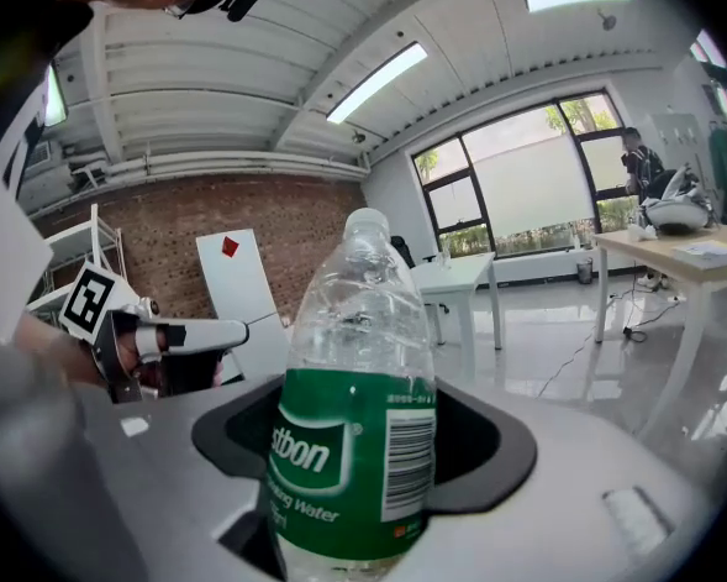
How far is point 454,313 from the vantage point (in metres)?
2.22

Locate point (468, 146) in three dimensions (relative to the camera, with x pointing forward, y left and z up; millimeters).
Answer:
(2226, -1647, 2245)

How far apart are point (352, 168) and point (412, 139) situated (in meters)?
1.11

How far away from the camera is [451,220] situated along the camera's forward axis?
2.88 metres

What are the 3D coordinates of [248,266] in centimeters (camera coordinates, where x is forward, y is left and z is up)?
(147.5, 101.1, 21.4)

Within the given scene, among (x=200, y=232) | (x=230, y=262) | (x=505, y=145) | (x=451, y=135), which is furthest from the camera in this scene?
(x=451, y=135)

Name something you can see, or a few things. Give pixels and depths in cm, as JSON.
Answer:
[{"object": "bottle", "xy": [357, 408], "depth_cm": 6.8}]

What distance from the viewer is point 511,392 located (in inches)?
33.01

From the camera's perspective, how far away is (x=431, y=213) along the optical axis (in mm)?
3039

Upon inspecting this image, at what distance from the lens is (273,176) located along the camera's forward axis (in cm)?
220.6

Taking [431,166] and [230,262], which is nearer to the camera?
[230,262]

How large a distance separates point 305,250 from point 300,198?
0.81m

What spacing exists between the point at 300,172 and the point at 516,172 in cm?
319.0

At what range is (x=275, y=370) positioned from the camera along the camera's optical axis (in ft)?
5.23

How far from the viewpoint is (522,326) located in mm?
1386

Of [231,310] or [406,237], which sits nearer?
[231,310]

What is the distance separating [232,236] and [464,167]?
3.27m

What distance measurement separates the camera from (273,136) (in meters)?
1.82
